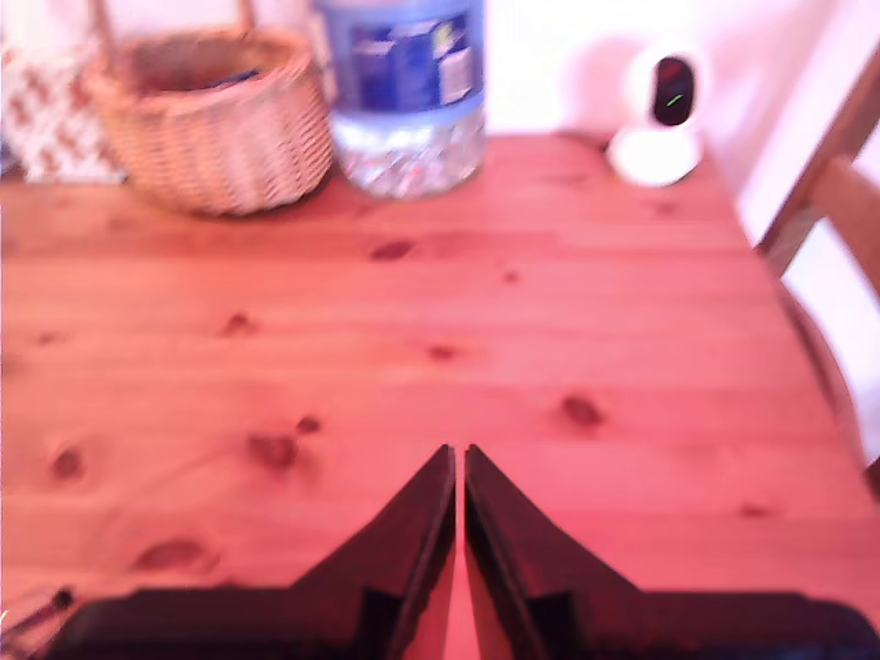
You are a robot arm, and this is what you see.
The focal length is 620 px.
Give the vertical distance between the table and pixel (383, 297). 0.0 cm.
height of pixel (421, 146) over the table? 5.6 cm.
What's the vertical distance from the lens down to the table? 31.9 cm.
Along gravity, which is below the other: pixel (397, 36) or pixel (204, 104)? Pixel (204, 104).
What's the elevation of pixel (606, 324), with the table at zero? 0.0 cm.
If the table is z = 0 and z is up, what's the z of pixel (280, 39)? 11.7 cm.
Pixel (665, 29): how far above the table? 10.8 cm.
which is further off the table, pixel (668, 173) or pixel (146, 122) Pixel (146, 122).
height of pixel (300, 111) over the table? 8.6 cm.
